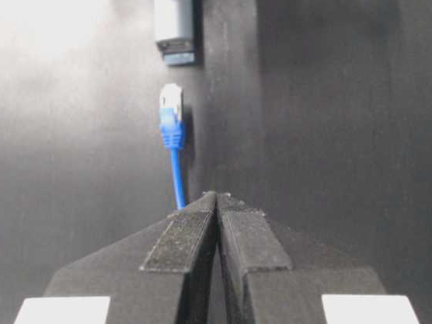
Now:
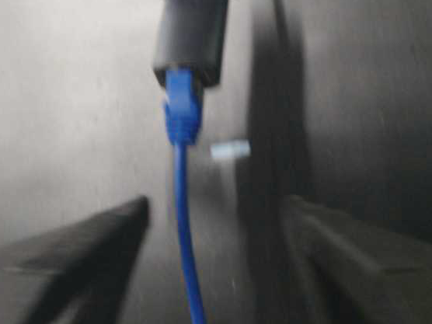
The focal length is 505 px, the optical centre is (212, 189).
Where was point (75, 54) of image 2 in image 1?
out of view
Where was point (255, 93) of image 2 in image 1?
[199, 17]
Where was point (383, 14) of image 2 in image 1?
out of view
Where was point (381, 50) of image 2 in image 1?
out of view
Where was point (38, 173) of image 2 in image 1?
[25, 74]
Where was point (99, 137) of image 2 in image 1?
[74, 46]
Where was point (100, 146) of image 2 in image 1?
[74, 54]
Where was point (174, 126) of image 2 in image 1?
moved
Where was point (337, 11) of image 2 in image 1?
out of view
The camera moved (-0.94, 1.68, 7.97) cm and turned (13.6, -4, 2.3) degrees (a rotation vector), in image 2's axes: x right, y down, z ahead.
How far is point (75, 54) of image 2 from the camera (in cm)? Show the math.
Same point in image 1: out of view, so can't triangulate
Depth by eye ≈ 27.4 cm
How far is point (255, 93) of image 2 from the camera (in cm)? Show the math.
Same point in image 1: (199, 17)
Lens distortion: small
Corrected for the turn = (199, 17) rotated by (-13.6, 4, -2.3) degrees = (230, 143)
Disparity in y = 143 - 93 = 50 px
Pixels from centre = 143 - 189 = -46 px
Depth = (focal length * move down - pixels from centre * move ahead) / disparity = (505 * 1.68 - (-46) * 7.97) / 50 = (848.4 - (-366.62)) / 50 = 1215.02 / 50 = 24.3 cm
